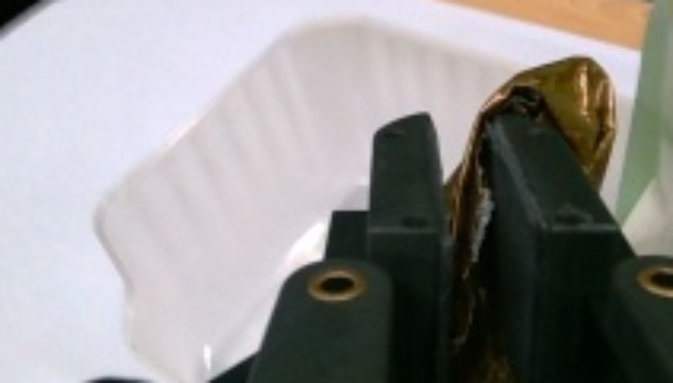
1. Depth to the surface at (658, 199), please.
18.6 cm
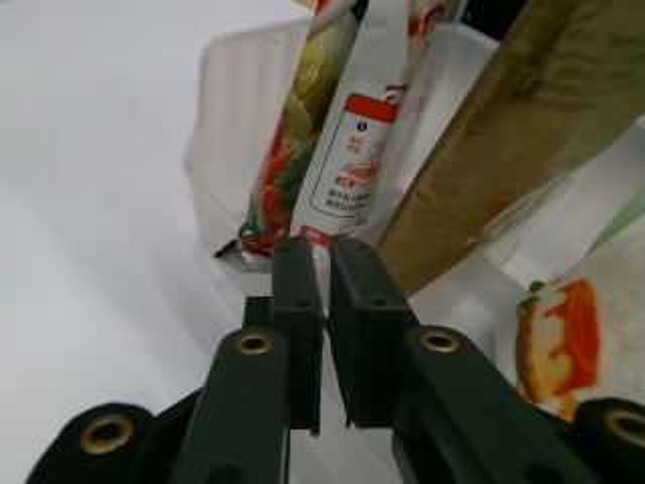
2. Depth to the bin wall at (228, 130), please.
19.4 cm
